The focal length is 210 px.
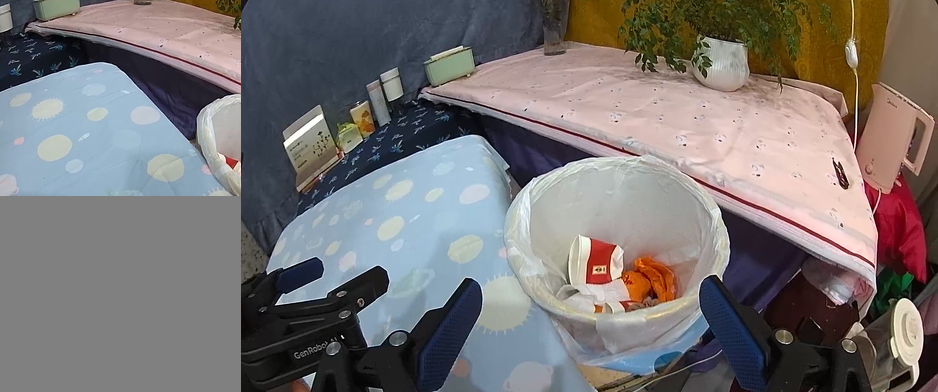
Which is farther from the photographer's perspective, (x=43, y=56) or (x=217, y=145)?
(x=43, y=56)

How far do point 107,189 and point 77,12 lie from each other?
0.909m

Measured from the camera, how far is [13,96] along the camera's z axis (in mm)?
427

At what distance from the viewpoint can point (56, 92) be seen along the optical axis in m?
0.418

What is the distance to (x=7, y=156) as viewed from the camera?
0.285 metres

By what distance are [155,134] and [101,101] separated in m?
0.123

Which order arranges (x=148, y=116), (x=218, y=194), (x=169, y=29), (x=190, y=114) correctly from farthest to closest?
(x=190, y=114) > (x=169, y=29) > (x=148, y=116) > (x=218, y=194)

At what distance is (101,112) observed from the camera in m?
0.353

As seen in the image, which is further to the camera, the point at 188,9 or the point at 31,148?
the point at 188,9

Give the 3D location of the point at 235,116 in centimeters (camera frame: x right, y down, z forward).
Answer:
(21.7, 2.6, 35.8)

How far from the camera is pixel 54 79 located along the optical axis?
1.541ft

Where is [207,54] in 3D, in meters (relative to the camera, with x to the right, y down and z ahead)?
(0.190, -0.104, 0.437)

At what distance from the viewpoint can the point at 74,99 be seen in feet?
1.295

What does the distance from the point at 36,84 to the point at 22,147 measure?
19.5 cm

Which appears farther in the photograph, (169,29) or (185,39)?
(169,29)

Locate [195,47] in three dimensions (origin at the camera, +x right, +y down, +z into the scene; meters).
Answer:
(0.173, -0.125, 0.469)

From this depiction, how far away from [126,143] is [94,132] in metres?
0.055

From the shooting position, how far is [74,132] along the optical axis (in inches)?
12.47

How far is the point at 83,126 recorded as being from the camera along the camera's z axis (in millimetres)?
327

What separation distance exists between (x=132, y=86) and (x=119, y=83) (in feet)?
0.088

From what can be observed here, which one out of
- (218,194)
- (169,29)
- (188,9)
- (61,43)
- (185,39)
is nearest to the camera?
(218,194)

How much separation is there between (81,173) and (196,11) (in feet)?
3.221

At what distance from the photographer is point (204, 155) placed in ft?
0.823
